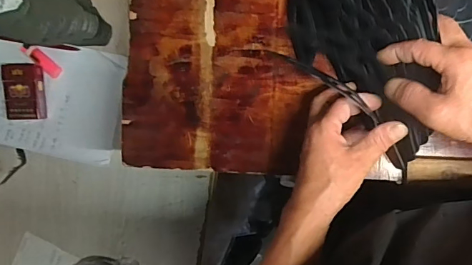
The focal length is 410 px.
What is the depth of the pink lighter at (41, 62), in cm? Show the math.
Endpoints: (23, 46), (57, 78)
Real span ~ 7.9 cm
Span in pixels = sqrt((57 - 23)**2 + (78 - 46)**2) = 47 px
Distance from the camera = focal length * real span / span in pixels = 410 * 7.9 / 47 = 68.9 cm
